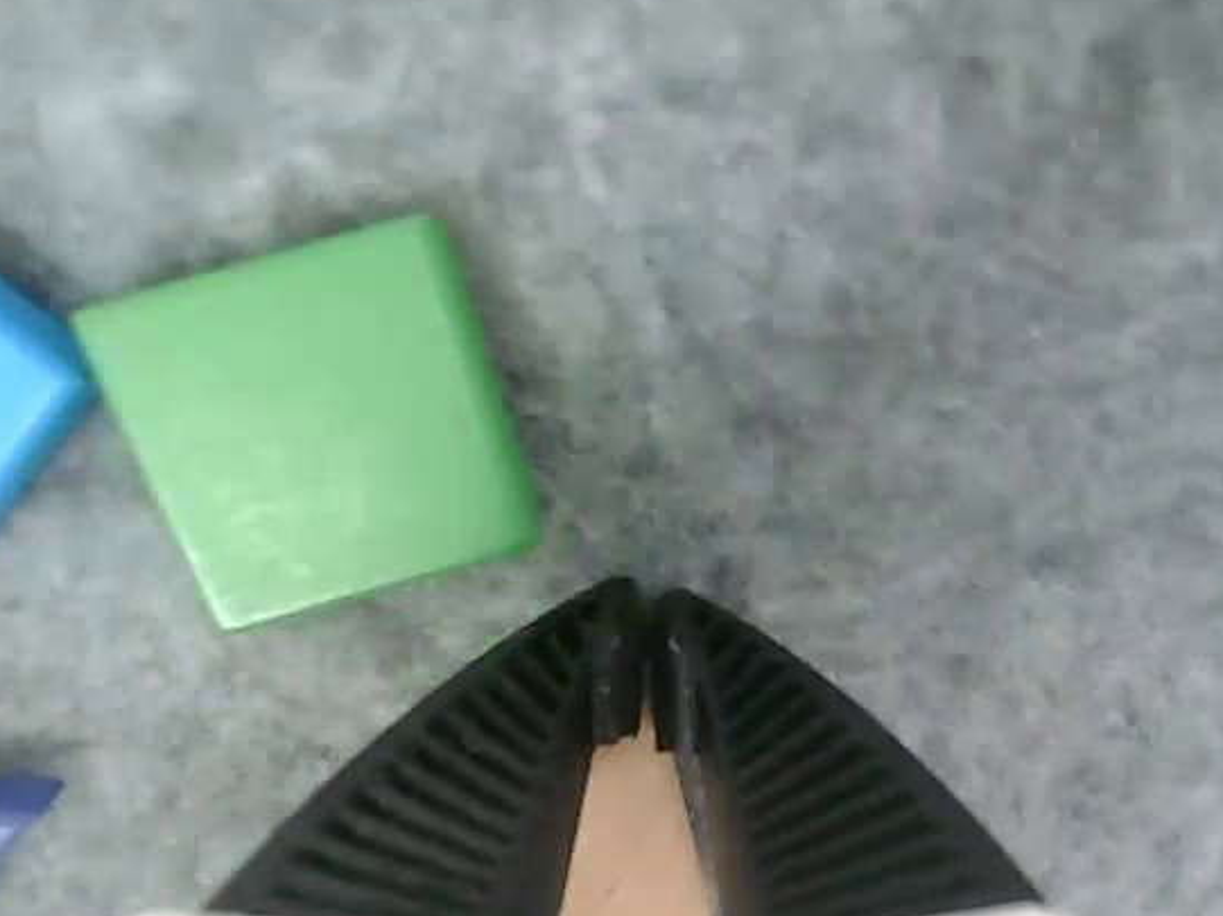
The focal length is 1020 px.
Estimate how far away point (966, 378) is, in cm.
11.6
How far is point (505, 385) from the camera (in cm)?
11.3
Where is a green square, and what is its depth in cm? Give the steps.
Position in the image: (306, 446)
Edges: (144, 474), (496, 374)
Size in the image = sqrt((496 - 144)^2 + (474 - 374)^2) = 366 px
Real size ≈ 3.7 cm
Distance = focal length * real size / size in the image = 1020 * 3.7 / 366 = 10.3 cm
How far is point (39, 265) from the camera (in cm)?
10.7
